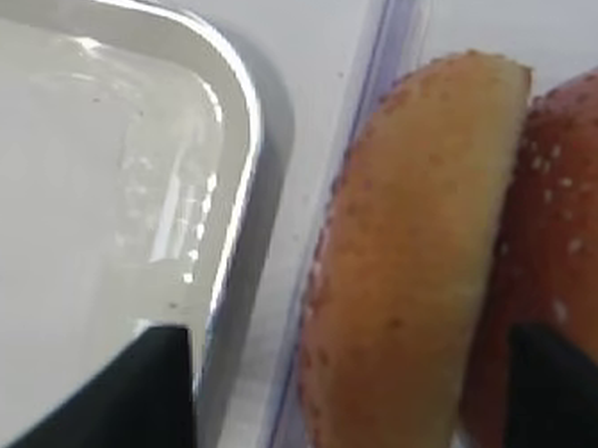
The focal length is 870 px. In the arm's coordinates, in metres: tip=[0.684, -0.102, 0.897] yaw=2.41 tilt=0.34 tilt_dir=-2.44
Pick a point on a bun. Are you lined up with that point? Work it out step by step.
Bun: at (397, 282)
Spot straight below the gripper: (347, 371)
Error right in the image ≈ 0.008 m
Error up in the image ≈ 0.014 m
Image right, in the arm's axes = (cos(yaw), sin(yaw)) = (cos(2.41), sin(2.41)) = (-0.744, 0.668)
Image up, in the arm's axes = (-sin(yaw), cos(yaw)) = (-0.668, -0.744)
Move = error right × image right + error up × image up = 0.008 × (-0.744, 0.668) + 0.014 × (-0.668, -0.744) = (-0.015, -0.005) m
New position = tip + move = (0.684, -0.102) + (-0.015, -0.005) = (0.669, -0.107) m
Length of the move = √((-0.015)² + (-0.005)²) = 0.016 m
Lined up (within 0.02 m)? 0.016 < 0.02, so yes
